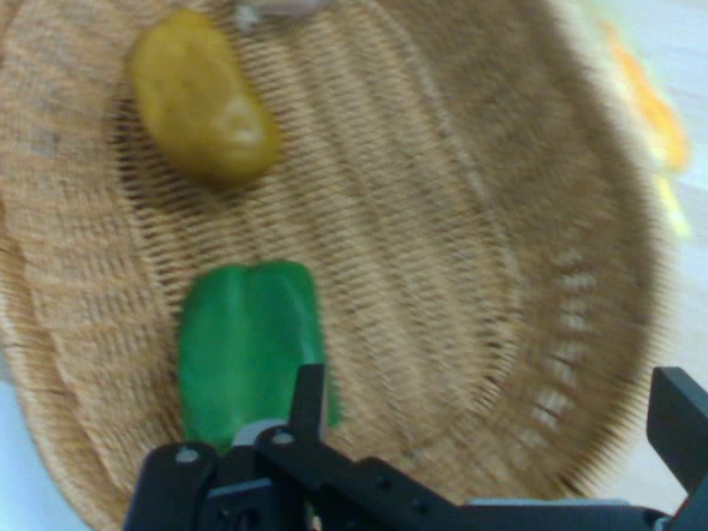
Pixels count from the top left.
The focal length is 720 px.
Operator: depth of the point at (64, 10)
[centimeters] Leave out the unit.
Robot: 34.0
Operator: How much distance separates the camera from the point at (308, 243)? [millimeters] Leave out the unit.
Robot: 351
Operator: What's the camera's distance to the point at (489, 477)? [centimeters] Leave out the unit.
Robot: 30.8
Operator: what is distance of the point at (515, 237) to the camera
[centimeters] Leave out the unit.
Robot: 34.3
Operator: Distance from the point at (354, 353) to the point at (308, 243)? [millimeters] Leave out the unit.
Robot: 58
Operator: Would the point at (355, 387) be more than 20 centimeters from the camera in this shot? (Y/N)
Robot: Y
